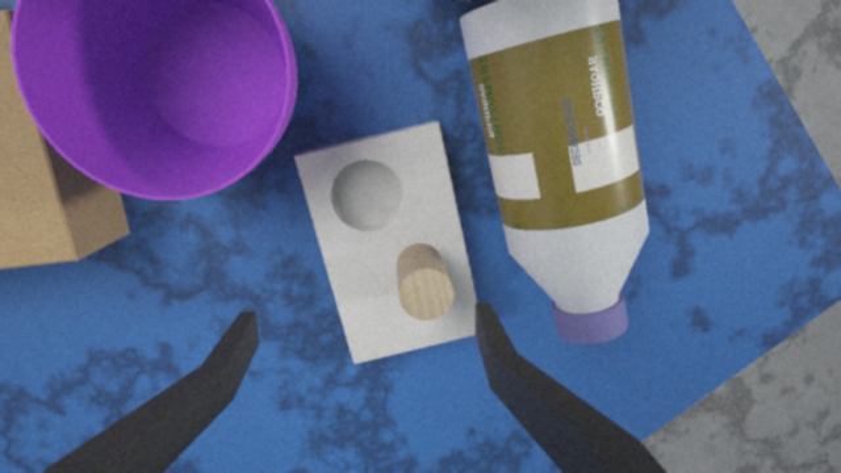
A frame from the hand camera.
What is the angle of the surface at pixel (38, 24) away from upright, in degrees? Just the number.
3
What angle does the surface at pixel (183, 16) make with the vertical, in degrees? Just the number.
89
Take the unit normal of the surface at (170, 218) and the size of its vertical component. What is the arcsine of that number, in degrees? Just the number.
90
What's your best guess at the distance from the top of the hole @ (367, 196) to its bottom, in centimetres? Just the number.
1
